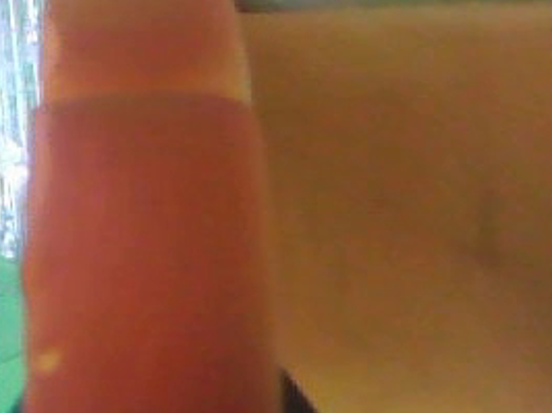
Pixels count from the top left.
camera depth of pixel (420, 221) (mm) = 153
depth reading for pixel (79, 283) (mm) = 76
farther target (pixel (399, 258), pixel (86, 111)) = pixel (399, 258)
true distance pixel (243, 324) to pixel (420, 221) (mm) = 78
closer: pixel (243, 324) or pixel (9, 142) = pixel (243, 324)
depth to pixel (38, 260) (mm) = 77
